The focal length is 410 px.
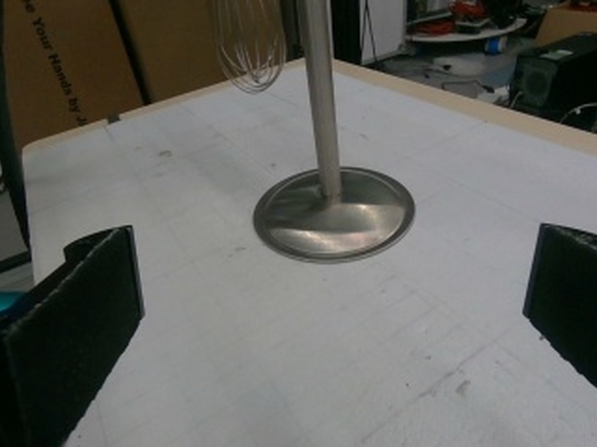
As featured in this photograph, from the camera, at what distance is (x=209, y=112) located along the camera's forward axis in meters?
0.612

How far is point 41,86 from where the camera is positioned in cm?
148.5

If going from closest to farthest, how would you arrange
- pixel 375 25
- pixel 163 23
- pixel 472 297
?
pixel 472 297 < pixel 163 23 < pixel 375 25

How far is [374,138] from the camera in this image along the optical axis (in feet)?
1.588

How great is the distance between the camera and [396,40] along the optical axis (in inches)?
103.57

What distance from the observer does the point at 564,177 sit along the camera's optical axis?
37.8 centimetres

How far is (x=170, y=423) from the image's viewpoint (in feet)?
0.758

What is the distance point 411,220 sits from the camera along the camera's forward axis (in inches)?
13.75

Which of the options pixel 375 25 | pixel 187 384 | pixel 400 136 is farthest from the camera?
pixel 375 25

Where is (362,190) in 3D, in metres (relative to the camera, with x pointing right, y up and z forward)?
(0.061, 0.031, 0.386)

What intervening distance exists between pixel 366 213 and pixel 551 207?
15.4 cm

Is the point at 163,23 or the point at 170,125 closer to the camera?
the point at 170,125

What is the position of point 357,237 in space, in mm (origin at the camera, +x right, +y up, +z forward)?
(48, -11, 334)

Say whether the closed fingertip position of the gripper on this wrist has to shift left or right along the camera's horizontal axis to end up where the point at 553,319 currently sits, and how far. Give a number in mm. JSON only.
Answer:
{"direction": "right", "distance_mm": 41}

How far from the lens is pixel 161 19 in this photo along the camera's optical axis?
155.6 cm

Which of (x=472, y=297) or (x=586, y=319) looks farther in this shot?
(x=472, y=297)

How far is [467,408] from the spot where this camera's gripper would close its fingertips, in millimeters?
166

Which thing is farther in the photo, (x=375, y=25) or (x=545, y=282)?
(x=375, y=25)

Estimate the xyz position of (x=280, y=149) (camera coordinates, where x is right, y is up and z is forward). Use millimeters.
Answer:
(-22, 89, 489)

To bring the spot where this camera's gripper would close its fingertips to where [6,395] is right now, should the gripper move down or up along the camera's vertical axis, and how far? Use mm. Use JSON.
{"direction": "down", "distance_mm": 17}

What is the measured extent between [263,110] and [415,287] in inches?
15.45

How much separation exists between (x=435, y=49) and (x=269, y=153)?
2847mm

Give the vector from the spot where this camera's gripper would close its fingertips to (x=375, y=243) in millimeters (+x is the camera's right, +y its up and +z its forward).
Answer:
(56, -9, 215)

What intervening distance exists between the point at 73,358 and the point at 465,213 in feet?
1.116

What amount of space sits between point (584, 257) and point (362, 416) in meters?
0.185

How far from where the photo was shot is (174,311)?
300mm

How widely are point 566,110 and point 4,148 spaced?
1.836 metres
